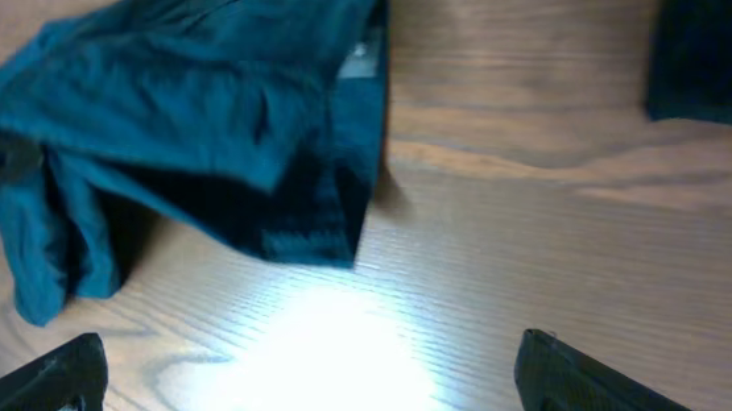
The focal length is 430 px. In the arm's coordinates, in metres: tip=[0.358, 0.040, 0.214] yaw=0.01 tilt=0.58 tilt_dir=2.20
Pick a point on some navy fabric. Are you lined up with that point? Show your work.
Navy fabric: at (690, 77)
Going straight down, the gripper lands at: (420, 271)
Error right in the image ≈ 0.147 m
Error up in the image ≈ 0.115 m
Image right, in the arm's axes = (cos(yaw), sin(yaw)) = (cos(0.01), sin(0.01)) = (1.000, 0.010)
Image up, in the arm's axes = (-sin(yaw), cos(yaw)) = (-0.010, 1.000)
Move = error right × image right + error up × image up = 0.147 × (1.000, 0.010) + 0.115 × (-0.010, 1.000) = (0.146, 0.116) m
New position = tip + move = (0.358, 0.040) + (0.146, 0.116) = (0.504, 0.156) m
Length of the move = √(0.146² + 0.116²) = 0.186 m
Lined up (within 0.02 m)? 0.186 ≥ 0.02, so no
